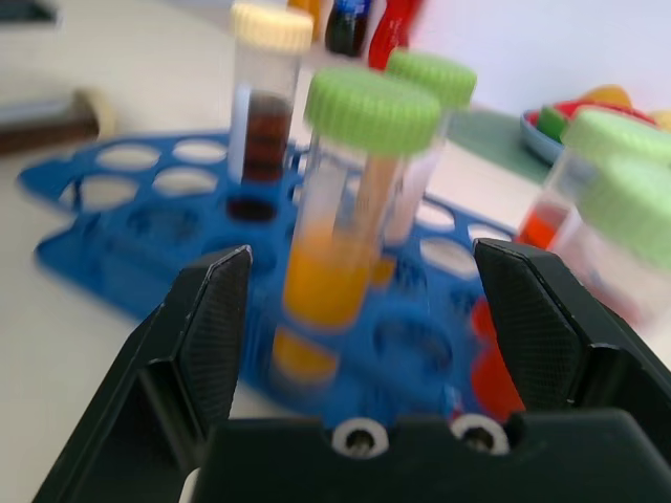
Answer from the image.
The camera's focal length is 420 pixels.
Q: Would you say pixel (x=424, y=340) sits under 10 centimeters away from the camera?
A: No
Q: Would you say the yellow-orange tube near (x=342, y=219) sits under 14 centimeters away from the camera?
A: Yes
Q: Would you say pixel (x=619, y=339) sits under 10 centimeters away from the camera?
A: Yes
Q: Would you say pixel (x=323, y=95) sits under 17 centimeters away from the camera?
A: Yes
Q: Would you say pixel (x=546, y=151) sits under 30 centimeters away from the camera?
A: No
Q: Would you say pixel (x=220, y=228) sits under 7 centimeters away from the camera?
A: No
